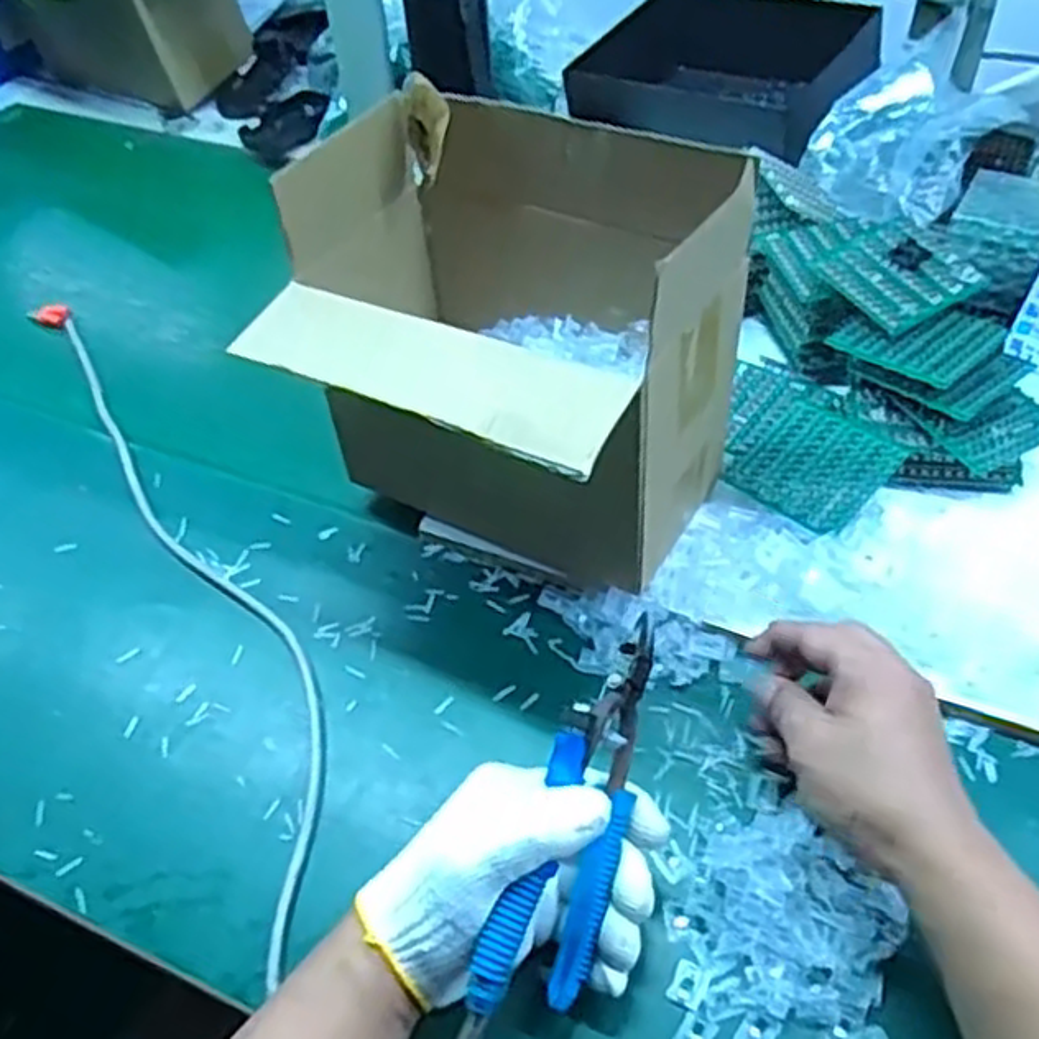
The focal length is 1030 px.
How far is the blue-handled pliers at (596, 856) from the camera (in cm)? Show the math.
Edge pixels: (647, 614), (456, 1038)
Actual size across the view: about 21.3 cm
Size in pixels = sqrt((647 - 456)^2 + (1038 - 614)^2) = 465 px
Distance = focal length * actual size / size in pixels = 1030 * 21.3 / 465 = 47.2 cm
